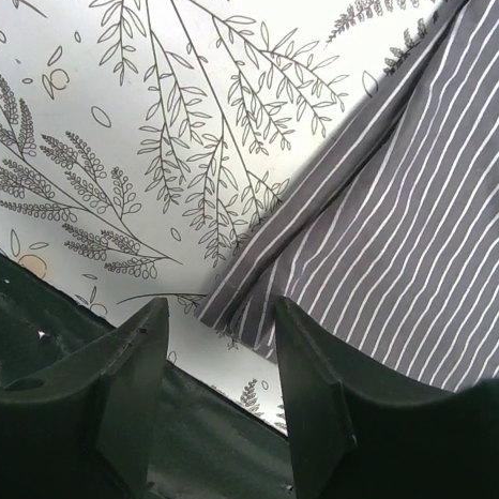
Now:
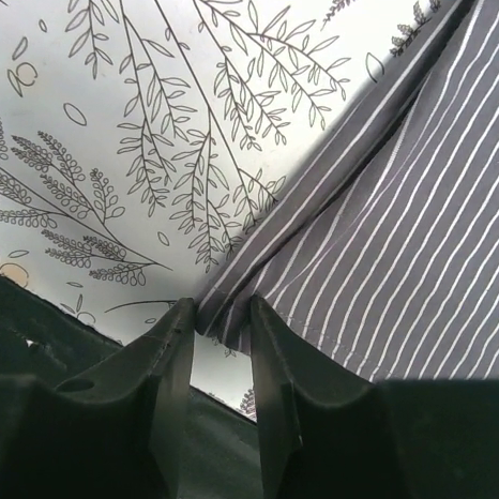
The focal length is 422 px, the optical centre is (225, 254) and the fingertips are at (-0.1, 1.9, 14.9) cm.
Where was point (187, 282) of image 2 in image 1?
[196, 276]
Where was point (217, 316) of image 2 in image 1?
[227, 309]
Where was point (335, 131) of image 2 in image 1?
[335, 139]
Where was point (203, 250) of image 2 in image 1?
[212, 245]
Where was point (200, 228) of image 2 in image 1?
[210, 225]
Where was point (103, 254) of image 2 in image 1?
[118, 247]
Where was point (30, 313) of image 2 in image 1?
[44, 304]
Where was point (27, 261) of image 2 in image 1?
[46, 253]
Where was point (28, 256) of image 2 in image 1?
[47, 248]
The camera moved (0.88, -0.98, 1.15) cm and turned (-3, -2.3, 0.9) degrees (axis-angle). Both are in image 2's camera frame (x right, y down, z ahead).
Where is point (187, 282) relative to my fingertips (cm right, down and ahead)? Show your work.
Same point in image 1: (196, 276)
Lens distortion: small
Without the rotation = (196, 276) rotated by (3, 2.3, -0.9) degrees = (213, 254)
Parallax in y = 254 - 282 = -28 px
Pixels from centre = 254 - 254 = 0 px
Depth = (focal length * move down - pixels from centre * move ahead) / parallax = (422 * (-0.98) - 0 * 1.15) / (-28) = (-413.56 - 0) / (-28) = -413.56 / (-28) = 14.8 cm
Right of the camera = (x - centre x) * depth / focal length = (187 - 225) * 14.8 / 422 = -1.3 cm
Down from the camera = (y - centre y) * depth / focal length = (282 - 254) * 14.8 / 422 = 1.0 cm
Offset = (right, down, depth) - fingertips = (-1.3, 1.0, 14.8) - (-0.1, 1.9, 14.9) = (-1.2, -0.9, -0.1) cm
If I closed now, would that point be between the fingertips? maybe
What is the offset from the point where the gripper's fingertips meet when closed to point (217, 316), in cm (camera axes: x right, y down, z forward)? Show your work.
Same point in image 1: (227, 309)
Lens distortion: small
Without the rotation = (227, 309) rotated by (3, 2.3, -0.9) degrees = (245, 287)
Parallax in y = 287 - 316 = -29 px
Pixels from centre = 287 - 254 = 33 px
Depth = (focal length * move down - pixels from centre * move ahead) / parallax = (422 * (-0.98) - 33 * 1.15) / (-29) = (-413.56 - 37.95) / (-29) = -451.51 / (-29) = 15.6 cm
Right of the camera = (x - centre x) * depth / focal length = (217 - 225) * 15.6 / 422 = -0.3 cm
Down from the camera = (y - centre y) * depth / focal length = (316 - 254) * 15.6 / 422 = 2.3 cm
Offset = (right, down, depth) - fingertips = (-0.3, 2.3, 15.6) - (-0.1, 1.9, 14.9) = (-0.2, 0.4, 0.7) cm
If I closed now, would that point be between the fingertips? yes
